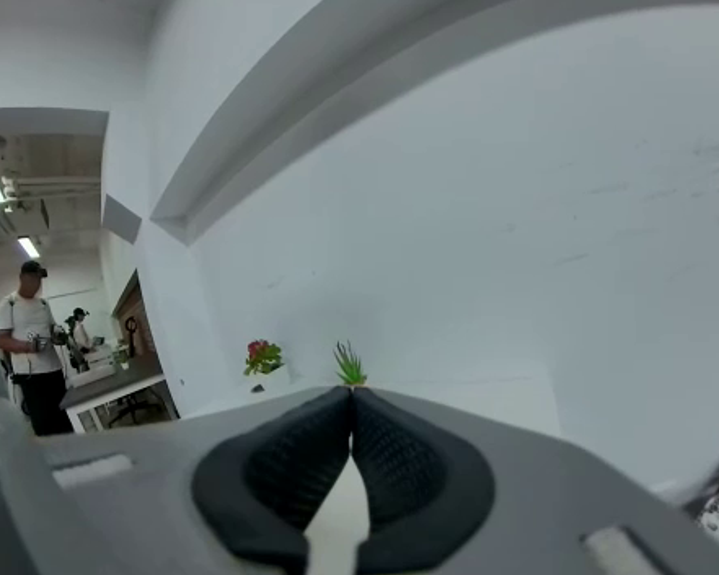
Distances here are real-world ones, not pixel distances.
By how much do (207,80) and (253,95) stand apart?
7.21 inches

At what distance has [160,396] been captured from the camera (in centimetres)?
232.0

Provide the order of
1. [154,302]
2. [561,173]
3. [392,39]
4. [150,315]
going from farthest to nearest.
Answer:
[150,315], [154,302], [392,39], [561,173]

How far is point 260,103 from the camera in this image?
0.485 m

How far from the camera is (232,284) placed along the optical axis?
0.821m

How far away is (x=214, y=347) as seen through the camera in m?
1.016

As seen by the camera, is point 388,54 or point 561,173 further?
point 388,54

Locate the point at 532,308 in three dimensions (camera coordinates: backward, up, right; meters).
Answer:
(-0.364, -0.040, 0.286)

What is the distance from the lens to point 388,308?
50.7 cm

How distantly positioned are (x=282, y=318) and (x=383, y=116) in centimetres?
58.1

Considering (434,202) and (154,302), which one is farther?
(154,302)

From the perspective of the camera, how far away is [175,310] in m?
0.918

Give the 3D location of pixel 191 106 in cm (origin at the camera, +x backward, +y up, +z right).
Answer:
(-51.8, 51.9, -49.2)

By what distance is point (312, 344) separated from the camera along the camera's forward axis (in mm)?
652

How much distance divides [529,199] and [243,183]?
0.759 metres

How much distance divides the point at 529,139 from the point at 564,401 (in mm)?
456

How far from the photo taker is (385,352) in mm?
532

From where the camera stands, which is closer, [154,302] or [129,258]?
[154,302]

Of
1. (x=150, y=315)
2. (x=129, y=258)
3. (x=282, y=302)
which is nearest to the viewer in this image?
(x=282, y=302)

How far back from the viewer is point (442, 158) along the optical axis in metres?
0.389

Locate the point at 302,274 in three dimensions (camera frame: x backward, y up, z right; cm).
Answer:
(-62.1, 3.3, -14.7)

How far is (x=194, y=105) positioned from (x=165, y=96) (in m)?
0.388

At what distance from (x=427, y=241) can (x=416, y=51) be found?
0.389 m
